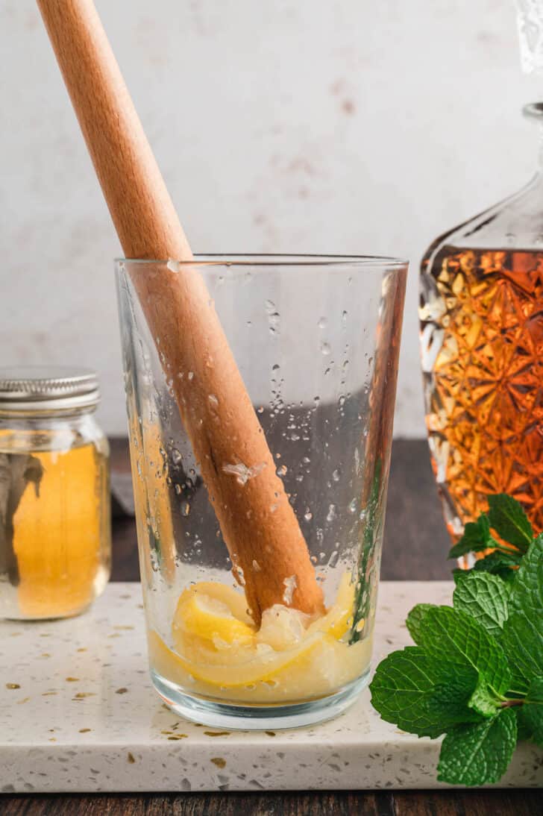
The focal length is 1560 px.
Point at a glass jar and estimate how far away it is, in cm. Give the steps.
Position in the image: (306, 468)
Opposite edges: (250, 726), (270, 255)
Span in the image = √((270 - 250)² + (726 - 255)²) = 471 px
Physical span ≈ 14.0 cm
Distance from the camera = focal length × physical span / span in the image = 1560 × 14.0 / 471 = 46.4 cm
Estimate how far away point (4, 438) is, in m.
0.586
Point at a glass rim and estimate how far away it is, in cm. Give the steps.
Position in the image: (276, 259)
Opposite edges: (114, 259), (408, 262)
Span in the image = √((408 - 114)² + (262 - 259)²) = 294 px
Physical span ≈ 8.7 cm
Distance from the camera = focal length × physical span / span in the image = 1560 × 8.7 / 294 = 46.2 cm
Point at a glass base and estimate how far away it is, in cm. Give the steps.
Position in the image: (257, 711)
Opposite edges: (164, 702), (347, 706)
Span in the image = √((347 - 164)² + (706 - 702)²) = 183 px
Physical span ≈ 5.5 cm
Distance from the camera = focal length × physical span / span in the image = 1560 × 5.5 / 183 = 46.9 cm
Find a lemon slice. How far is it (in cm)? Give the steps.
Position in the image: (230, 669)
Opposite edges: (154, 666), (321, 641)
Span in the image = √((321 - 154)² + (666 - 641)²) = 169 px
Physical span ≈ 5.0 cm
Distance from the camera = focal length × physical span / span in the image = 1560 × 5.0 / 169 = 46.2 cm
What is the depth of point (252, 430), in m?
0.463
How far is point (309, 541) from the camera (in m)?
0.466
